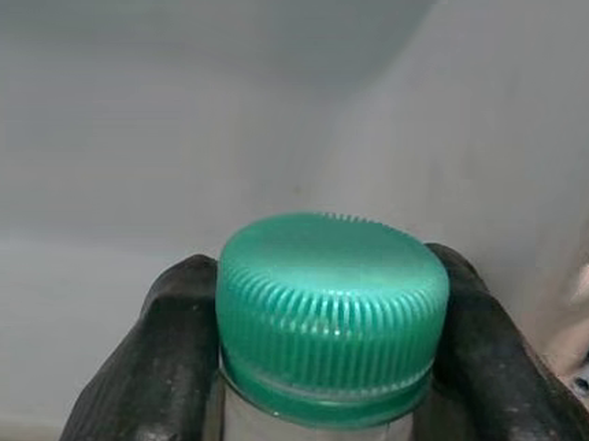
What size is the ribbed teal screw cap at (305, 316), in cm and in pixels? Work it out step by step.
Physical span ≈ 2.8 cm
Edges: (217, 302), (437, 339)
Span in pixels = √((437 − 217)² + (339 − 302)²) = 223 px
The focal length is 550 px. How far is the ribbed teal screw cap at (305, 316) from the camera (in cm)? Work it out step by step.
Distance from the camera = focal length × physical span / span in pixels = 550 × 2.8 / 223 = 6.9 cm
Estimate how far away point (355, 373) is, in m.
0.065
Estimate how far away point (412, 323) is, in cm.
6.5
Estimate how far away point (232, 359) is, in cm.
7.0
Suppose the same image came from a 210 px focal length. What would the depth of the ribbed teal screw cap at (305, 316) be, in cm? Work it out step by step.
Distance from the camera = focal length × physical span / span in pixels = 210 × 2.8 / 223 = 2.6 cm
